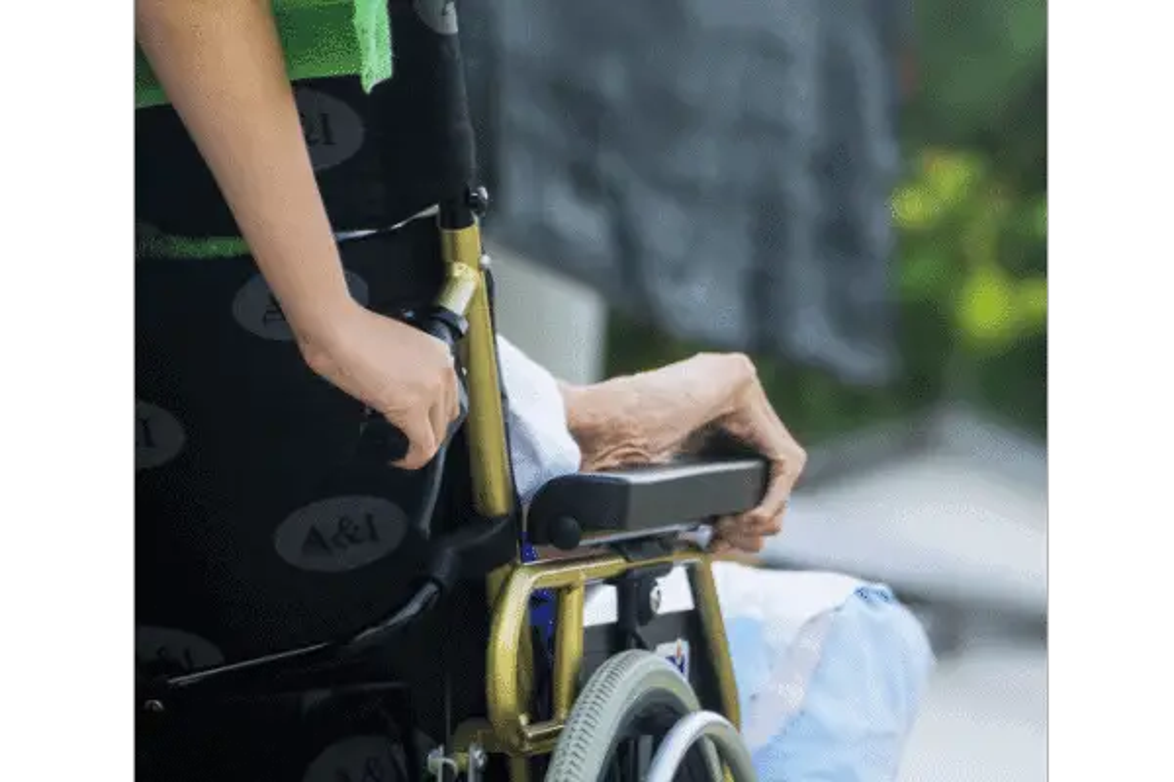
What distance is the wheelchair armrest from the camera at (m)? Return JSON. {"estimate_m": 1.95}
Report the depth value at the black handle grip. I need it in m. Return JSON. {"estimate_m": 1.80}
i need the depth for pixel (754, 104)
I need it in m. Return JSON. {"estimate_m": 2.41}
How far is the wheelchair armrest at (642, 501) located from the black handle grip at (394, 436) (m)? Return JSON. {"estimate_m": 0.24}
